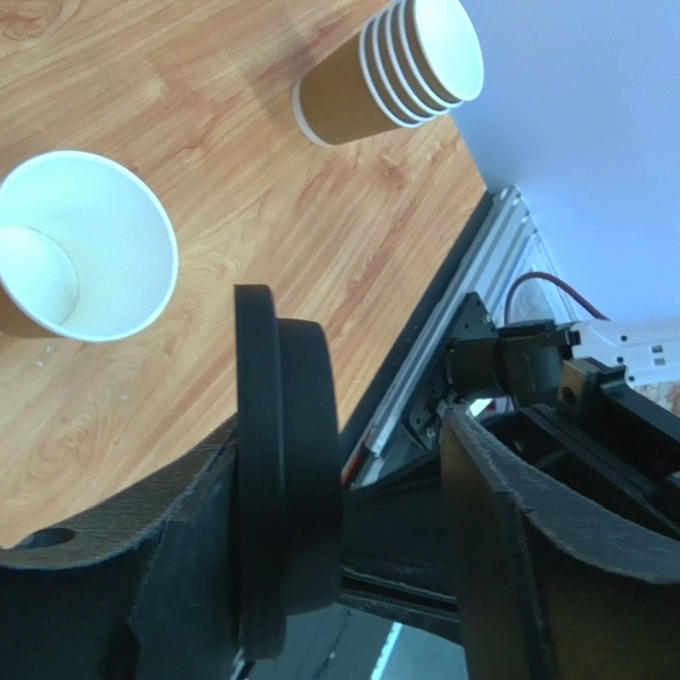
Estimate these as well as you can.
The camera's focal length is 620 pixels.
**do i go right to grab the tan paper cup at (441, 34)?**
yep

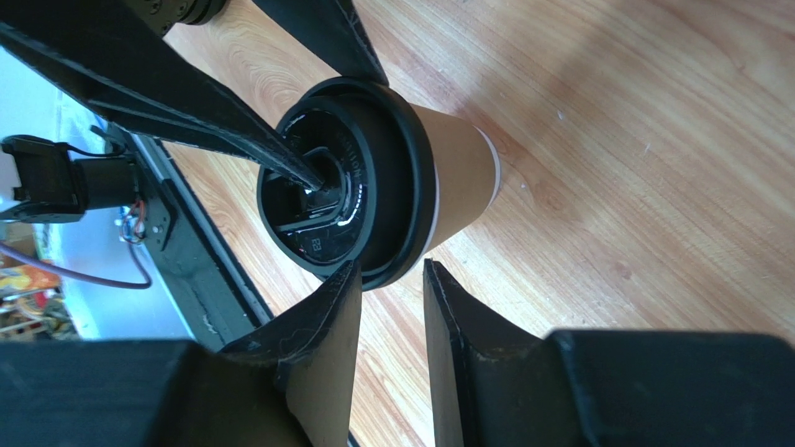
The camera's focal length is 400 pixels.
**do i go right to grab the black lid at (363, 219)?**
nope

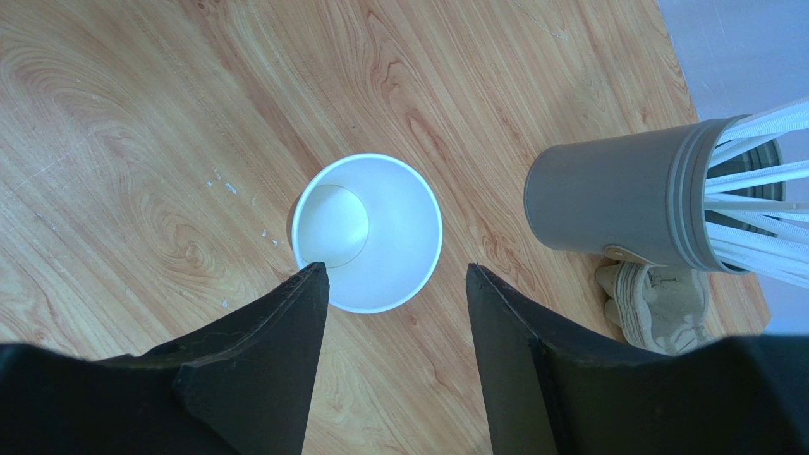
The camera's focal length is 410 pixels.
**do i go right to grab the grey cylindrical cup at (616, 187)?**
yep

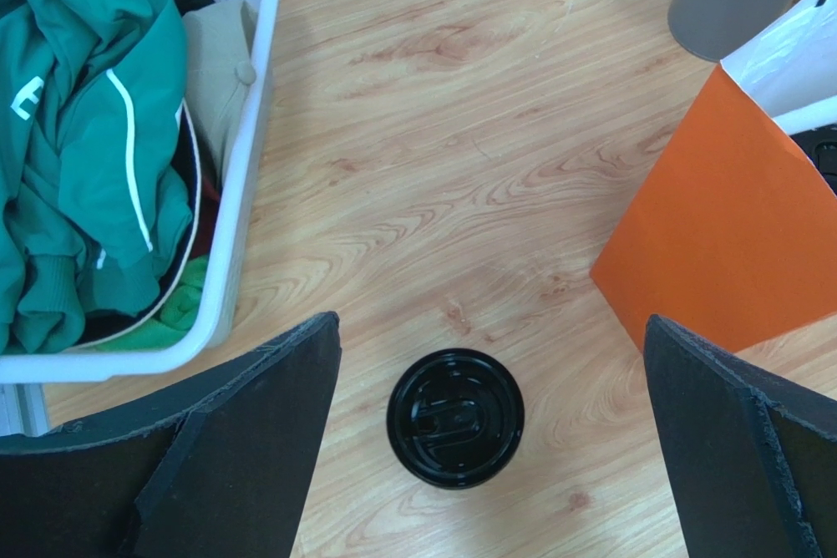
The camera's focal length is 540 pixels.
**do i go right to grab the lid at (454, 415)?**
nope

